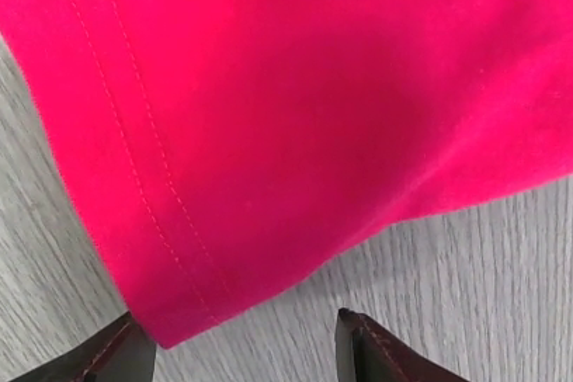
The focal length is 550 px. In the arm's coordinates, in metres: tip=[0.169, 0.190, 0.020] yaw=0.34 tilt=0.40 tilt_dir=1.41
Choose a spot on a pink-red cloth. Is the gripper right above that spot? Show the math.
Pink-red cloth: at (260, 91)
Going straight down, the gripper lands at: (240, 303)
Offset right in the image ≈ 0.002 m
Offset up in the image ≈ 0.063 m
Image right, in the arm's axes = (cos(yaw), sin(yaw)) = (cos(0.34), sin(0.34)) = (0.943, 0.333)
Image up, in the arm's axes = (-sin(yaw), cos(yaw)) = (-0.333, 0.943)
Move = offset right · image right + offset up · image up = 0.002 · (0.943, 0.333) + 0.063 · (-0.333, 0.943) = (-0.019, 0.060) m
New position = tip + move = (0.169, 0.190) + (-0.019, 0.060) = (0.150, 0.250) m
Length of the move = √((-0.019)² + 0.060²) = 0.063 m
Lined up (within 0.02 m)? 0.063 ≥ 0.02, so no
